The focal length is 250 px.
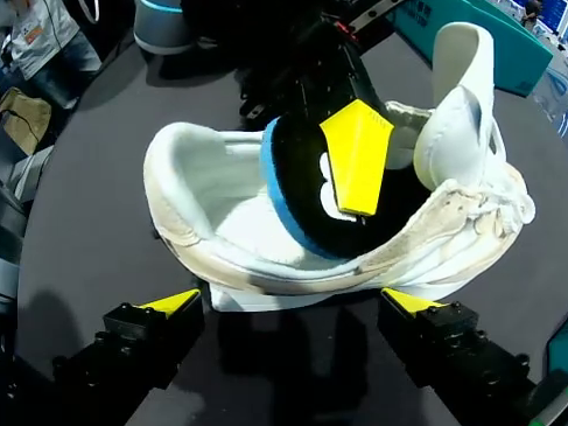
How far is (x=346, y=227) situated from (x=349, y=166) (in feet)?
0.077

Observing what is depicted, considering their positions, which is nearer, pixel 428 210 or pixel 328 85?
pixel 428 210

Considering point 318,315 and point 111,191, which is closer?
point 318,315

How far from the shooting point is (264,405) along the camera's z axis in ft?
0.442

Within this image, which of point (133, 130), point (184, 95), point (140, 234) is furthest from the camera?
point (184, 95)

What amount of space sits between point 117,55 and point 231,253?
0.541 metres

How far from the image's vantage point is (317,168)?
3.74 inches

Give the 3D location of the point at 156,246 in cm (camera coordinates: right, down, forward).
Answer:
(-10.6, 2.9, 18.5)

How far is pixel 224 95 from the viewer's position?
0.261 m

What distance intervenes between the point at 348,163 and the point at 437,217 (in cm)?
4.1

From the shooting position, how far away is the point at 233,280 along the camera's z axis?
9.9cm

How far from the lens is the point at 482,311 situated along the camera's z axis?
0.152m

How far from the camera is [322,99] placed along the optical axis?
9.9 cm

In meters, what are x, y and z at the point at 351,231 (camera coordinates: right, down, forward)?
(0.026, 0.007, 0.093)

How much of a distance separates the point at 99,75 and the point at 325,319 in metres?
0.533

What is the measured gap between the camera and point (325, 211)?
9.2cm

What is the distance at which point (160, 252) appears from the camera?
18.3 cm
